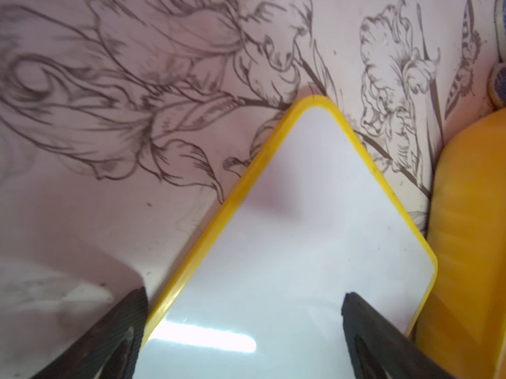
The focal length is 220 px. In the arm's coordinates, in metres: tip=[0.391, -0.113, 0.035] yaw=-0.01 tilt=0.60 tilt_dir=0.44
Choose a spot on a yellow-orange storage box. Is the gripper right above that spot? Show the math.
Yellow-orange storage box: at (487, 225)
Going straight down, the gripper lands at: (225, 277)
Error right in the image ≈ 0.213 m
Error up in the image ≈ -0.005 m, ignoring height (the point only appears above the landing spot because of the viewpoint)
Image right, in the arm's axes = (cos(yaw), sin(yaw)) = (cos(-0.01), sin(-0.01)) = (1.000, -0.010)
Image up, in the arm's axes = (-sin(yaw), cos(yaw)) = (0.010, 1.000)
Move = error right · image right + error up · image up = 0.213 · (1.000, -0.010) + (-0.005) · (0.010, 1.000) = (0.213, -0.007) m
New position = tip + move = (0.391, -0.113) + (0.213, -0.007) = (0.604, -0.120) m
Length of the move = √(0.213² + (-0.007)²) = 0.213 m
Lined up (within 0.02 m)? 0.213 ≥ 0.02, so no
